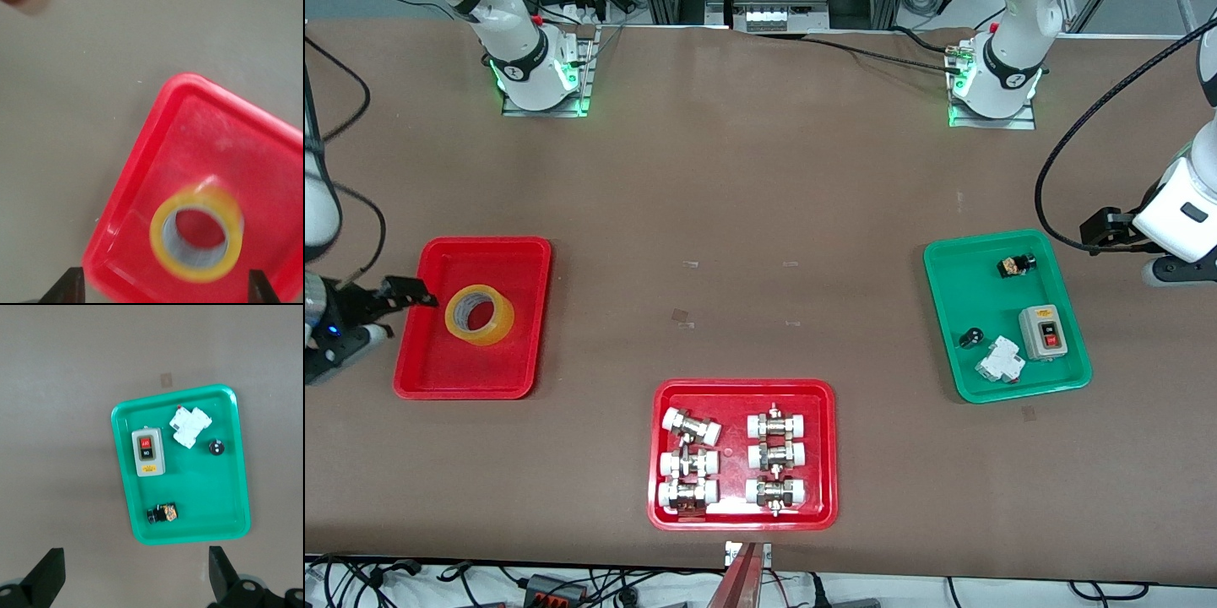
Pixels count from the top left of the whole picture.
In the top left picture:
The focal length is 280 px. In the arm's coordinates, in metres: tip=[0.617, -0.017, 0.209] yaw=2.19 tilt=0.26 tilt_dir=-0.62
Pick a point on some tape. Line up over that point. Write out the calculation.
Tape: pixel (197, 232)
Where the gripper would land: (215, 189)
Gap right in the image ≈ -0.025 m
Gap up in the image ≈ -0.063 m
Image right, in the arm's axes = (cos(yaw), sin(yaw)) = (cos(2.19), sin(2.19)) = (-0.580, 0.814)
Image up, in the arm's axes = (-sin(yaw), cos(yaw)) = (-0.814, -0.580)
Move = gap right × image right + gap up × image up = -0.025 × (-0.580, 0.814) + (-0.063) × (-0.814, -0.580) = (0.066, 0.016) m
New position = tip + move = (0.617, -0.017) + (0.066, 0.016) = (0.683, -0.001) m
Distance to move = √(0.066² + 0.016²) = 0.068 m
Lined up to begin with (within 0.02 m)? 0.068 ≥ 0.02, so no
